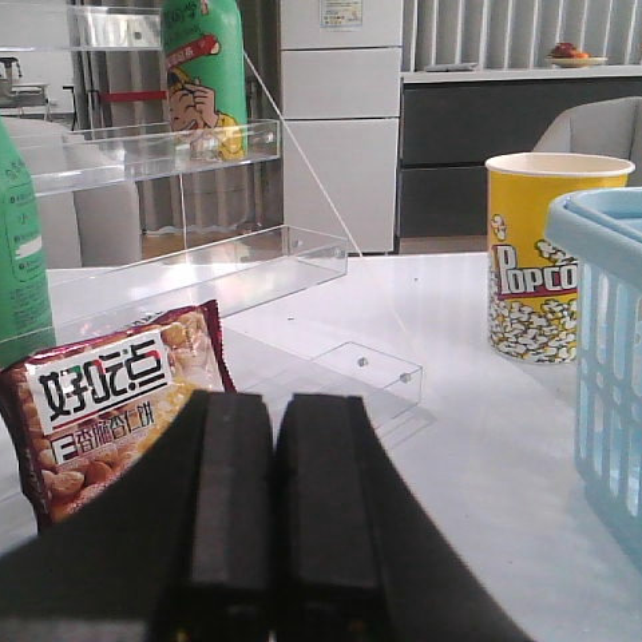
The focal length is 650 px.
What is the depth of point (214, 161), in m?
0.512
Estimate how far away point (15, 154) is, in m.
0.353
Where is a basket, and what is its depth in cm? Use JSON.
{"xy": [634, 237], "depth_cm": 30.7}
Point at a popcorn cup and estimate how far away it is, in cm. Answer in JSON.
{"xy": [531, 273], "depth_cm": 57.4}
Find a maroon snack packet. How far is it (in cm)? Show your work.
Pixel: (84, 404)
Opposite edges: (16, 448), (229, 376)
Size in pixels = sqrt((229 - 16)**2 + (448 - 376)**2) = 225 px
Physical size ~ 13.0 cm
Distance from the camera = focal length * physical size / size in pixels = 650 * 13.0 / 225 = 37.6 cm
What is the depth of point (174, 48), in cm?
51.1
